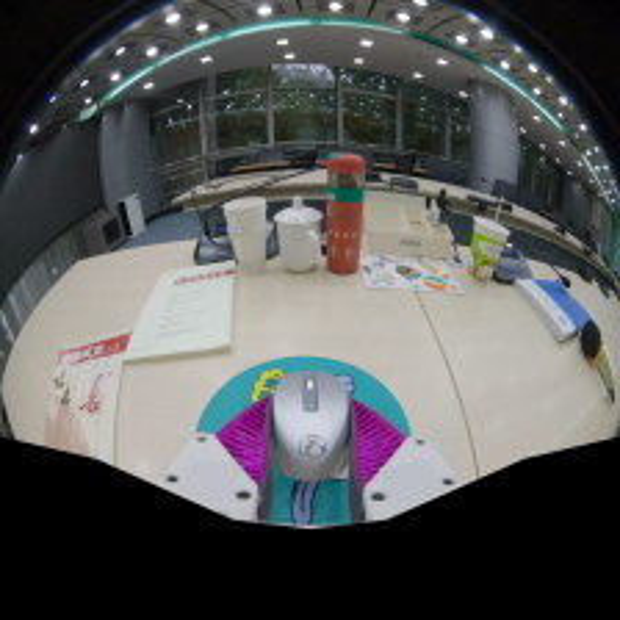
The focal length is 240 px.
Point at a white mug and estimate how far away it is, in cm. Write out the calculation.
Position in the image: (297, 239)
Edges: (297, 197), (297, 272)
Span in the image = 272 − 197 = 75 px
Real span ≈ 14.1 cm
Distance from the camera = focal length × real span ÷ span in the image = 240 × 14.1 ÷ 75 = 45.1 cm
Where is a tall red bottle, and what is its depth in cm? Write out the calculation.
Position in the image: (344, 217)
Edges: (327, 213), (361, 213)
Span in the image = 361 − 327 = 34 px
Real span ≈ 5.7 cm
Distance from the camera = focal length × real span ÷ span in the image = 240 × 5.7 ÷ 34 = 40.2 cm
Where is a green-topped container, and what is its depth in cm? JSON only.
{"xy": [488, 250], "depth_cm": 37.9}
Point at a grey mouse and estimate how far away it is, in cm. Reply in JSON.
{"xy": [308, 424], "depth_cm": 13.0}
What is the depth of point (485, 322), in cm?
34.2
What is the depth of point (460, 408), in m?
0.226
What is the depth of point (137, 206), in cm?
300.1
